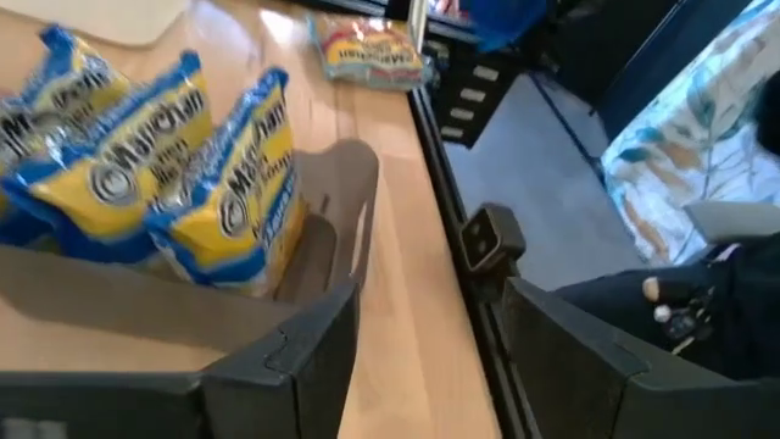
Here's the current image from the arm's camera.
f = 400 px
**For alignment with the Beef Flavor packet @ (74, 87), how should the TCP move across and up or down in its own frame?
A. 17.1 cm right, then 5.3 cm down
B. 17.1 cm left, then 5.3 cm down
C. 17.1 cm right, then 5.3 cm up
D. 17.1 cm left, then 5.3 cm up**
D. 17.1 cm left, then 5.3 cm up

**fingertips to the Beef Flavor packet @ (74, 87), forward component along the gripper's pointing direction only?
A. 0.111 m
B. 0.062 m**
A. 0.111 m

